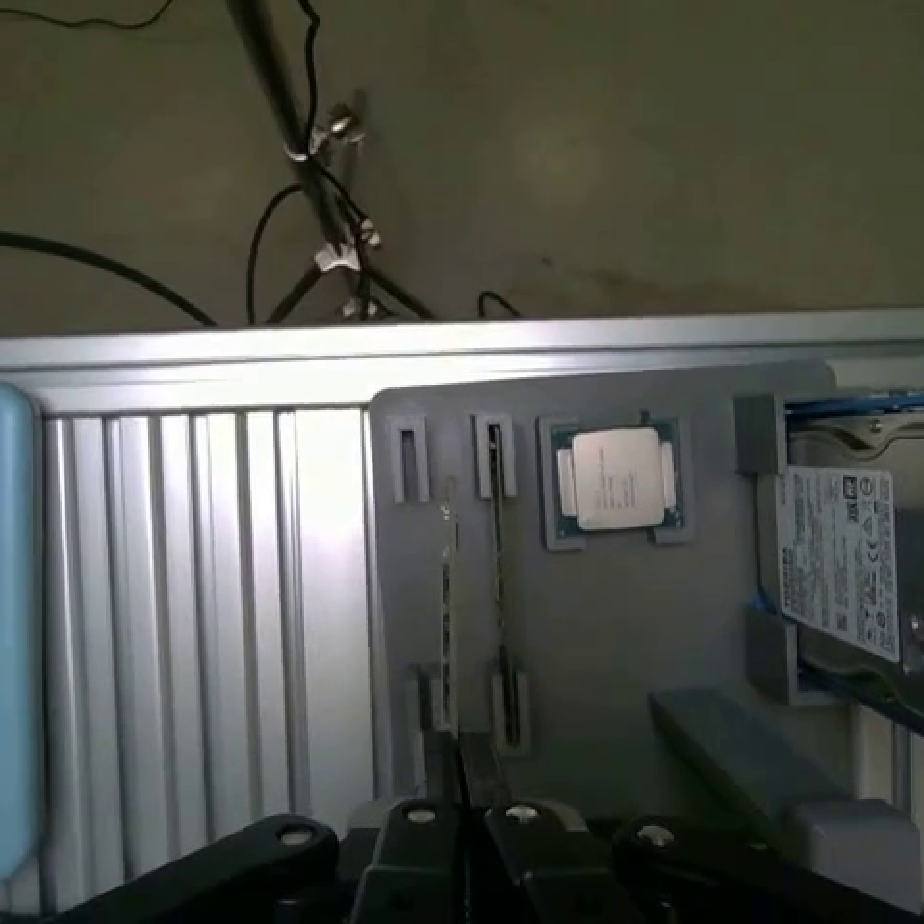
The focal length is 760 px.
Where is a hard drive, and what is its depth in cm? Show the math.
Position in the image: (886, 520)
Endpoints: (885, 412), (885, 711)
Span in pixels = 711 − 412 = 299 px
Physical span ≈ 10.3 cm
Depth = focal length × physical span ÷ span in pixels = 760 × 10.3 ÷ 299 = 26.2 cm
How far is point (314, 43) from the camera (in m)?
1.194
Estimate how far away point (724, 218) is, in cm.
119.1
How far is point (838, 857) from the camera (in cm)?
20.4
